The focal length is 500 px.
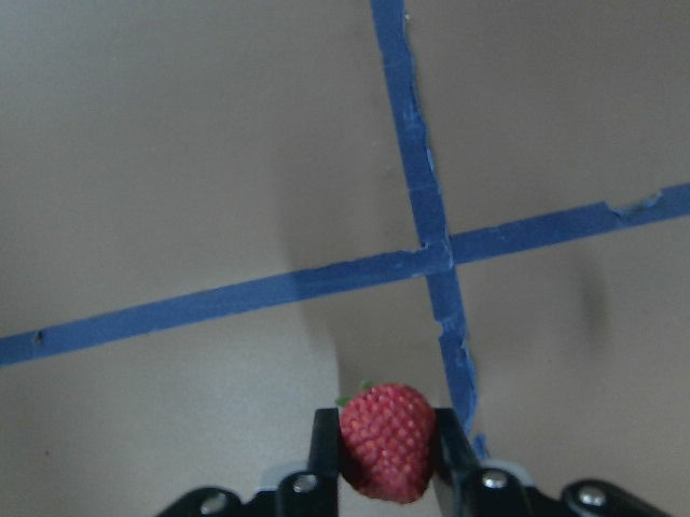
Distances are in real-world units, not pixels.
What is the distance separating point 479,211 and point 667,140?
0.059m

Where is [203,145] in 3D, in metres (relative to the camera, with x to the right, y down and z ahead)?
(-0.045, -0.036, 0.157)

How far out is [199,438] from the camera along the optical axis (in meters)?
0.175

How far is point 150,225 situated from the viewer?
16.3 cm

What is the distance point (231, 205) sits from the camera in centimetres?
16.0

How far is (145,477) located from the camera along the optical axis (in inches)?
7.03

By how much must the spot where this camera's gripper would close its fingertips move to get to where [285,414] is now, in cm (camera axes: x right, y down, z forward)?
(-3.3, -0.5, 1.1)

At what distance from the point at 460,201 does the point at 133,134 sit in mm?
105

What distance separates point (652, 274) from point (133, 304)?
16.8 centimetres

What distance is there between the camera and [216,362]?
0.169 metres

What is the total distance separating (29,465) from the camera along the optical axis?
0.181 meters

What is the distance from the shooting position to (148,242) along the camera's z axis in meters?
0.164

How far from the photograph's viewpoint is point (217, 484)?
17.7 cm

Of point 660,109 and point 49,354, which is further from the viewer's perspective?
point 49,354

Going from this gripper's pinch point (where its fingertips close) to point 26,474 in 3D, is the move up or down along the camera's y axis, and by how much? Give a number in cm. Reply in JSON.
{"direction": "down", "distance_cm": 2.1}

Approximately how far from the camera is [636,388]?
163mm

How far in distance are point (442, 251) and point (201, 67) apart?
94 mm

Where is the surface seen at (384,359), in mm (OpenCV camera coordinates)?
(13, 33, 166)

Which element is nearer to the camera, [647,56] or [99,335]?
[647,56]

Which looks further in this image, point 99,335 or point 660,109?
point 99,335

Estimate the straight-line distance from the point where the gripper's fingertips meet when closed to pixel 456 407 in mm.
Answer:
27

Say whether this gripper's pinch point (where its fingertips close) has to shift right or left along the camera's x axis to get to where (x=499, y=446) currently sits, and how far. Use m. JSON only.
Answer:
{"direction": "right", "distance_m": 0.040}

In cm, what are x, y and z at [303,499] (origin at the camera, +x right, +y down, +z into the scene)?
(-0.9, 5.1, 10.7)

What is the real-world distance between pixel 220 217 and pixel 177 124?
3.2 centimetres

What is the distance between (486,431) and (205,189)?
0.402 feet
